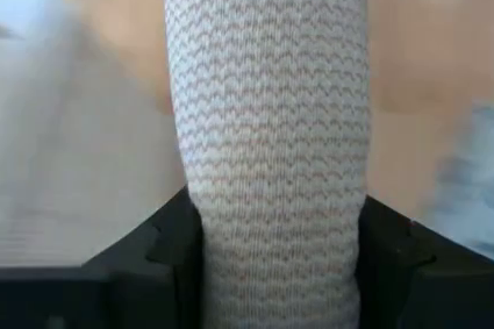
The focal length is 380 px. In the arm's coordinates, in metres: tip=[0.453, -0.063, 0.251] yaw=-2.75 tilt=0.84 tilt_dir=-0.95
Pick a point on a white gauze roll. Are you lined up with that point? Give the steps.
White gauze roll: pixel (263, 95)
Spot straight below the gripper: (268, 189)
Offset right in the image ≈ 0.008 m
Offset up in the image ≈ 0.005 m
Image right, in the arm's axes = (cos(yaw), sin(yaw)) = (cos(-2.75), sin(-2.75)) = (-0.924, -0.382)
Image up, in the arm's axes = (-sin(yaw), cos(yaw)) = (0.382, -0.924)
Move = offset right · image right + offset up · image up = 0.008 · (-0.924, -0.382) + 0.005 · (0.382, -0.924) = (-0.005, -0.008) m
New position = tip + move = (0.453, -0.063) + (-0.005, -0.008) = (0.448, -0.071) m
Length of the move = √((-0.005)² + (-0.008)²) = 0.009 m
Lined up (within 0.02 m)? 0.009 < 0.02, so yes
